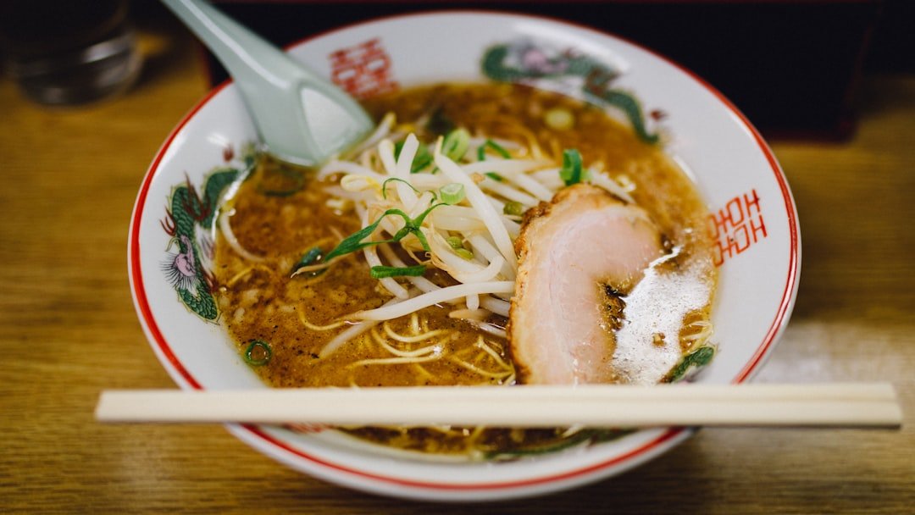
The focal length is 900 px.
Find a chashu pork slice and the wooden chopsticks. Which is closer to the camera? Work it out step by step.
Chashu pork slice: at (575, 285), depth ~ 28.5 cm
Wooden chopsticks: at (512, 405), depth ~ 23.4 cm
Depths: 23.4 < 28.5
Closer: wooden chopsticks
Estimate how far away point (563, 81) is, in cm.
37.2
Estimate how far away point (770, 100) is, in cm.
38.2
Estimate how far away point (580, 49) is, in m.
0.36
